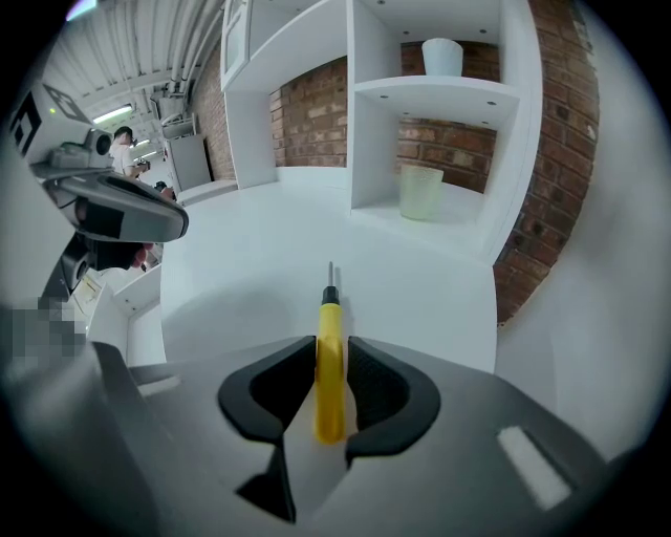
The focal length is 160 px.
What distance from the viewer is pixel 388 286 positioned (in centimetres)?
17.3

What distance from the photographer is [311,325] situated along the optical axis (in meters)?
0.137

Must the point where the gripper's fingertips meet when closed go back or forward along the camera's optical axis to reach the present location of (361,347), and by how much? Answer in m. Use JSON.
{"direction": "back", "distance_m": 0.022}

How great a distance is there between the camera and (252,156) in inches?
27.31

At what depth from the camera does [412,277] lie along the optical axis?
0.184m

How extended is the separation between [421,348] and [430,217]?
0.956 ft

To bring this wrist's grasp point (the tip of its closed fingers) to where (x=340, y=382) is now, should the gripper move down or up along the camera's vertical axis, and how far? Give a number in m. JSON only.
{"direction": "down", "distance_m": 0.027}

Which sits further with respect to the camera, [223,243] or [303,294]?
[223,243]

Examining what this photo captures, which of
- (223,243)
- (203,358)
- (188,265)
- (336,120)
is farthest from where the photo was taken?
(336,120)

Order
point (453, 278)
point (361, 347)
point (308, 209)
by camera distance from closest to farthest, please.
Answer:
point (361, 347), point (453, 278), point (308, 209)

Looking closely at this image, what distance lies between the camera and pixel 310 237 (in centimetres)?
26.6

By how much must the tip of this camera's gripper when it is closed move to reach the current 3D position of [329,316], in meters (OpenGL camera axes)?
(0.003, 0.012, -0.013)

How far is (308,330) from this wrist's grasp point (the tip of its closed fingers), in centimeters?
3.1

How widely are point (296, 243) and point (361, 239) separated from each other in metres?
0.106

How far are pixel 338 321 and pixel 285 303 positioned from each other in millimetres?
65

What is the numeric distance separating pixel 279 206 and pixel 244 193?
0.362 meters

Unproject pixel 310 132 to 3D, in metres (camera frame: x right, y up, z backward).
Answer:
(-0.115, 0.641, -0.643)

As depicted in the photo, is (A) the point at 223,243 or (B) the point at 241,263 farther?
(A) the point at 223,243

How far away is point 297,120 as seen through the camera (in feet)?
2.119

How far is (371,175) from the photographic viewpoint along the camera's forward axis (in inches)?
13.54

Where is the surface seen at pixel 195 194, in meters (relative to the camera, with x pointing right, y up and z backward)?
(-1.185, 0.591, -1.034)

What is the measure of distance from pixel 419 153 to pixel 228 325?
64.7 centimetres

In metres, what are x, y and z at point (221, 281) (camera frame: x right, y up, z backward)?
(-0.146, -0.023, -0.180)

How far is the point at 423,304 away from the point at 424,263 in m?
0.076

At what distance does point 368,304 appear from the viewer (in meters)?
0.155

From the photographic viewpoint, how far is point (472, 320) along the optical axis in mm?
131

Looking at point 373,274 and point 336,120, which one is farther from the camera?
point 336,120
